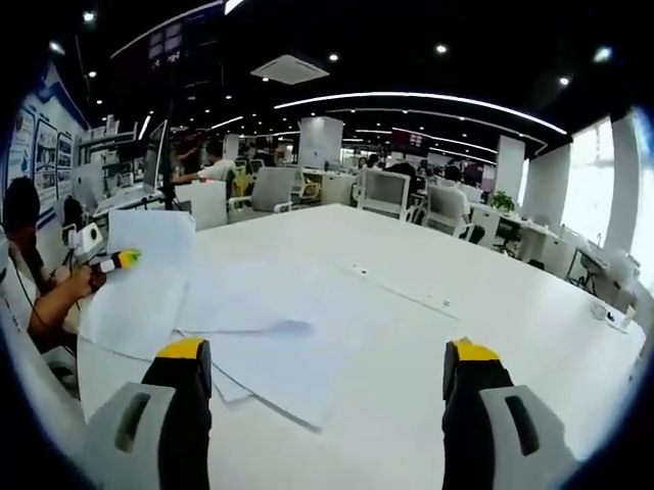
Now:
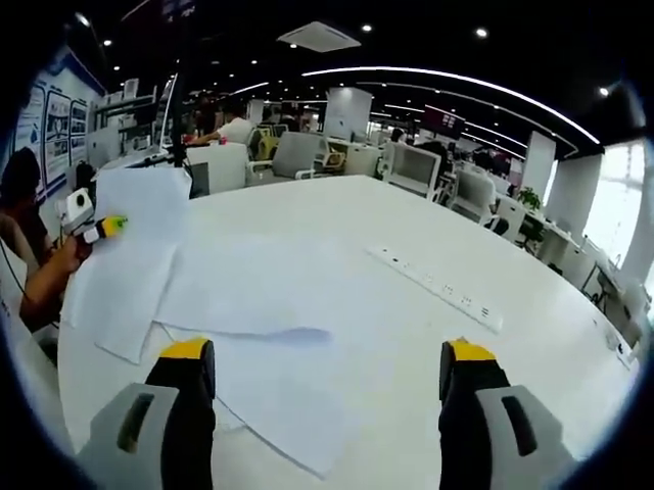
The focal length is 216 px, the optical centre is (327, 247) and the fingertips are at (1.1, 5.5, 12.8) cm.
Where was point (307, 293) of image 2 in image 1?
[295, 302]
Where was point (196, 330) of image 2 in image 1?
[207, 332]
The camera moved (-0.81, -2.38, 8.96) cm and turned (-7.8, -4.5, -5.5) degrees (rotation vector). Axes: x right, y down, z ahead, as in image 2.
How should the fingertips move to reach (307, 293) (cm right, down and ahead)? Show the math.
Same point in image 1: (295, 302)
Lens distortion: small
Without the rotation = (295, 302) rotated by (7.8, 4.5, 5.5) degrees = (309, 269)
Parallax in y = 269 − 293 = -24 px
Pixels from centre = 269 − 247 = 22 px
Depth = (focal length × move down − pixels from centre × move ahead) ÷ parallax = (216 × (-2.38) − 22 × 8.96) ÷ (-24) = (-514.08 − 197.12) ÷ (-24) = -711.2 ÷ (-24) = 29.6 cm
Right of the camera = (x − centre x) × depth ÷ focal length = (307 − 327) × 29.6 ÷ 216 = -2.7 cm
Down from the camera = (y − centre y) × depth ÷ focal length = (293 − 247) × 29.6 ÷ 216 = 6.3 cm
Offset = (right, down, depth) − fingertips = (-2.7, 6.3, 29.6) − (1.1, 5.5, 12.8) = (-3.8, 0.8, 16.8) cm
Between the fingers? no
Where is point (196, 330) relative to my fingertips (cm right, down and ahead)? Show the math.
Same point in image 1: (207, 332)
Lens distortion: large, but it has little effect on this depth
Without the rotation = (207, 332) rotated by (7.8, 4.5, 5.5) degrees = (227, 287)
Parallax in y = 287 − 330 = -43 px
Pixels from centre = 287 − 247 = 40 px
Depth = (focal length × move down − pixels from centre × move ahead) ÷ parallax = (216 × (-2.38) − 40 × 8.96) ÷ (-43) = (-514.08 − 358.4) ÷ (-43) = -872.48 ÷ (-43) = 20.3 cm
Right of the camera ≈ -15.1 cm
Down from the camera ≈ 9.6 cm
Offset = (right, down, depth) − fingertips = (-15.1, 9.6, 20.3) − (1.1, 5.5, 12.8) = (-16.2, 4.1, 7.5) cm
Between the fingers? no
